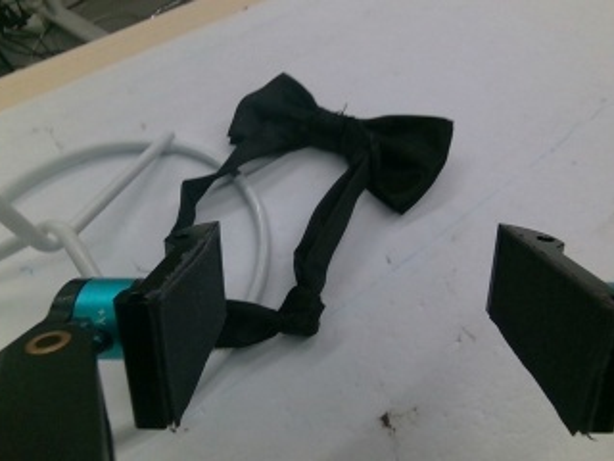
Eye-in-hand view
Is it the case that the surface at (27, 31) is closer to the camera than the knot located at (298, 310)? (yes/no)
no
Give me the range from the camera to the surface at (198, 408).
13.8 cm from the camera.
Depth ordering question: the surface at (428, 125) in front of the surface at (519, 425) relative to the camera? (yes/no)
no
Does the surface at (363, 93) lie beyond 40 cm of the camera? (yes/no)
no
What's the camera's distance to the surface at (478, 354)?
It's roughly 14.1 cm from the lens.
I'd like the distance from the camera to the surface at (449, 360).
The surface at (449, 360) sits about 14.0 cm away.
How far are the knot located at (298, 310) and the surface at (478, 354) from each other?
Straight line: 6.3 cm.
